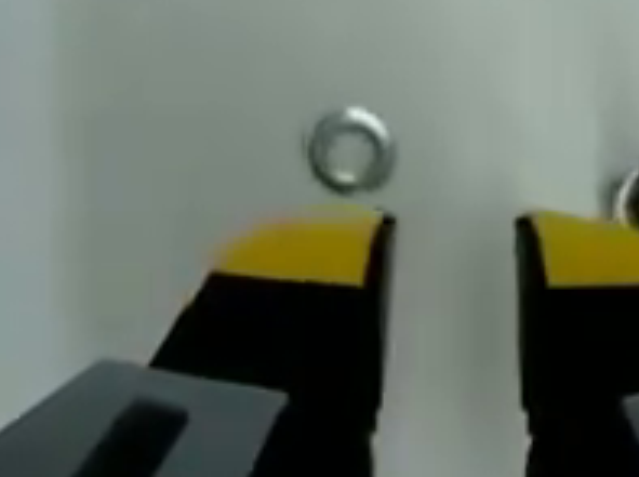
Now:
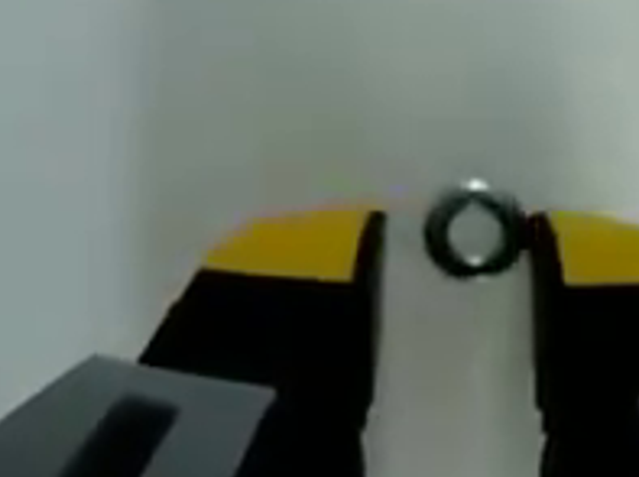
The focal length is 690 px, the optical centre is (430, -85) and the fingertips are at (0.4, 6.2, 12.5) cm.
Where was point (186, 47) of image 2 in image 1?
[112, 0]
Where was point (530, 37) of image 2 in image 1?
out of view
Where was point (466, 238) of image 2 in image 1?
[340, 158]
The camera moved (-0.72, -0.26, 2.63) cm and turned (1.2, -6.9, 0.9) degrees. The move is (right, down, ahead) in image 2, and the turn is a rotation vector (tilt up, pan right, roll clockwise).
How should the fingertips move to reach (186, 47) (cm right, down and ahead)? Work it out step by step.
Same point in image 1: (112, 0)
Lens distortion: significant, but it mostly cancels in the depth
With the camera's turn undone = (112, 0) rotated by (-1.2, 6.9, -0.9) degrees = (209, 15)
Disparity in y = 15 − 47 = -32 px
Pixels from centre = 15 − (-85) = 100 px
Depth = (focal length × move down − pixels from centre × move ahead) / disparity = (690 × (-0.26) − 100 × 2.63) / (-32) = (-179.4 − 263) / (-32) = -442.4 / (-32) = 13.8 cm
Right of the camera ≈ -5.2 cm
Down from the camera ≈ 2.8 cm
Offset = (right, down, depth) − fingertips = (-5.2, 2.8, 13.8) − (0.4, 6.2, 12.5) = (-5.6, -3.4, 1.3) cm
Between the fingers? no
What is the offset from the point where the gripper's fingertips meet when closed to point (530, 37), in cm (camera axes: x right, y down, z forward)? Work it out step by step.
Same point in image 1: out of view, so can't triangulate
Depth ≈ 13.3 cm
Right of the camera = (x − centre x) × depth / focal length = (530 − 430) × 13.3 / 690 = 1.9 cm
Down from the camera = (y − centre y) × depth / focal length = (37 − (-85)) × 13.3 / 690 = 2.4 cm
Offset = (right, down, depth) − fingertips = (1.9, 2.4, 13.3) − (0.4, 6.2, 12.5) = (1.5, -3.8, 0.8) cm
Between the fingers? no
